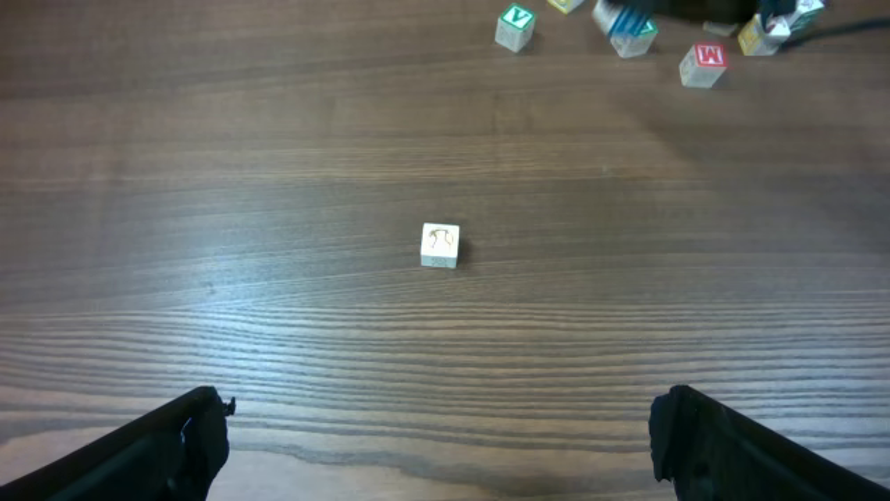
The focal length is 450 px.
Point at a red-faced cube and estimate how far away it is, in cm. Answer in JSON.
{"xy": [702, 64], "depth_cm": 45.5}
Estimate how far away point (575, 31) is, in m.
0.496
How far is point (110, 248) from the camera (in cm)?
40.2
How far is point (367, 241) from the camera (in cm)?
40.6
